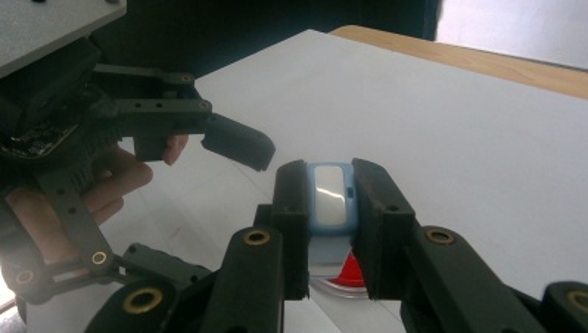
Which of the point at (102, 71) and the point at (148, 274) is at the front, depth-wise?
point at (148, 274)

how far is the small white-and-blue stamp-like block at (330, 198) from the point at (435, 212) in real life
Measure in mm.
183

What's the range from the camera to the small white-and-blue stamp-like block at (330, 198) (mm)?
90

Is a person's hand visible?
Yes, on the left

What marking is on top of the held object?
A pale rectangle with a blue border

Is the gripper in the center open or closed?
Closed on an object

